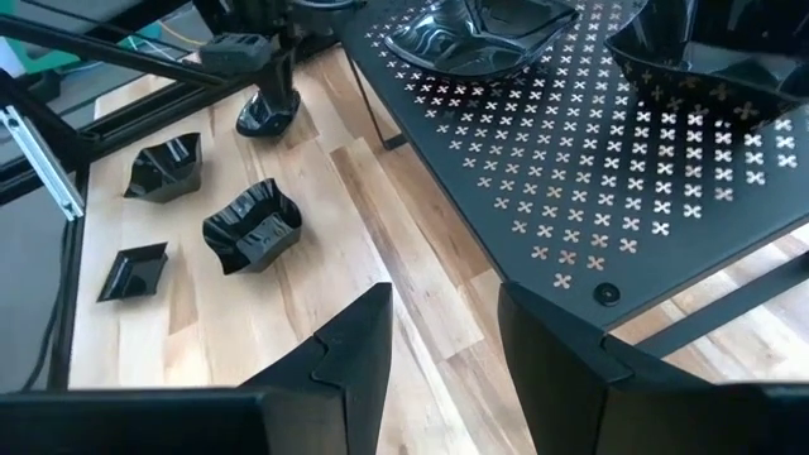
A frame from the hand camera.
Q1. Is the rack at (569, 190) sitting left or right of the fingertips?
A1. Right.

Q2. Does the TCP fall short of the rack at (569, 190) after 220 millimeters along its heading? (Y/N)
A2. N.

